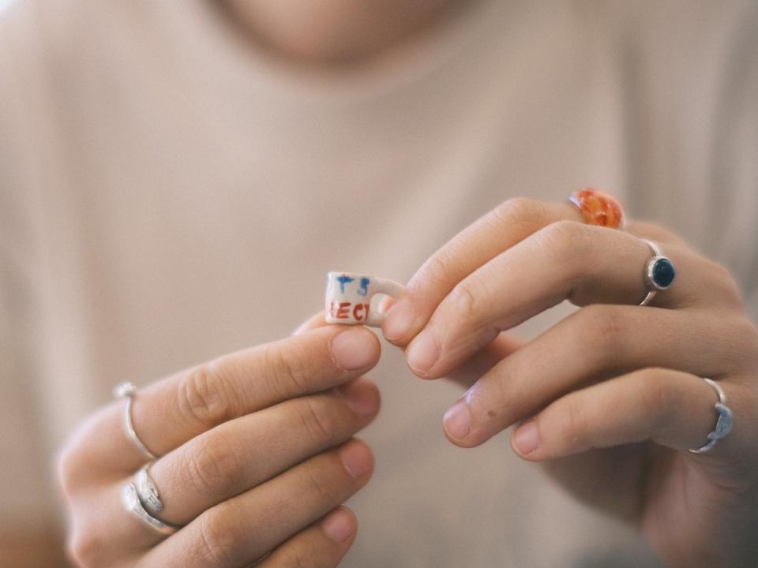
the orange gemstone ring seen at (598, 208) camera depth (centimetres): 25.7
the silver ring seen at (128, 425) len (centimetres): 2.3
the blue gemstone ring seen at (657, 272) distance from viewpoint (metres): 0.236
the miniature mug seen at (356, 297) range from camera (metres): 0.236
